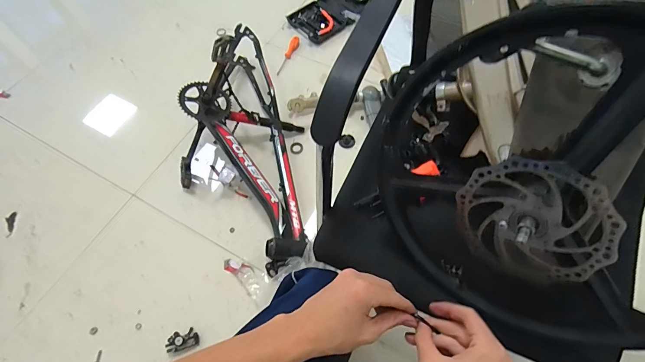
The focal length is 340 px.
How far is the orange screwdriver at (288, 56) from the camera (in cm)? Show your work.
Opposite edges: (295, 35), (278, 75)
Real span parallel to the image plane ≈ 17.8 cm
Span in pixels = √((295 - 278)² + (75 - 35)²) = 43 px
Distance from the camera = focal length × real span / span in pixels = 340 × 17.8 / 43 = 140.7 cm
